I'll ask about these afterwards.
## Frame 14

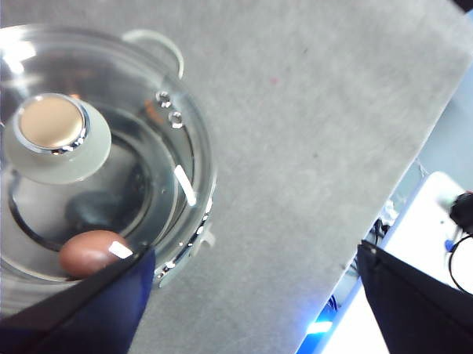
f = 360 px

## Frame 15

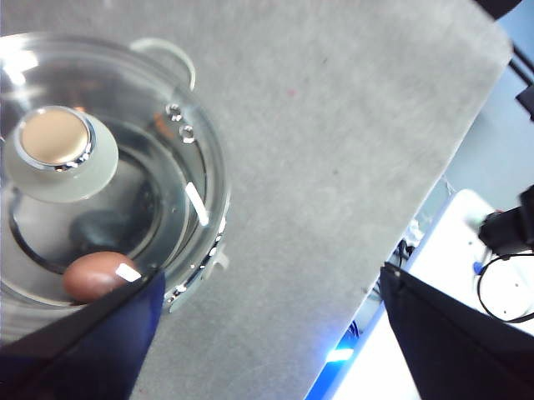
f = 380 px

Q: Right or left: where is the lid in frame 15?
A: left
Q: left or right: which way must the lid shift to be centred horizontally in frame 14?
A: right
